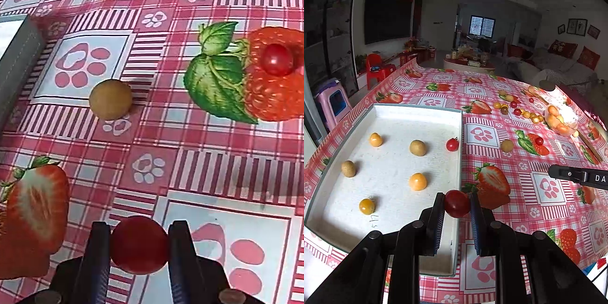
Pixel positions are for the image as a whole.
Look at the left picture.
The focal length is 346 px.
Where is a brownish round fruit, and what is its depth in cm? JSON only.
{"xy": [111, 98], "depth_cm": 20.5}
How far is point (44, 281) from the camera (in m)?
0.184
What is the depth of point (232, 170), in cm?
17.8
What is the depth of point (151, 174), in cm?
19.4
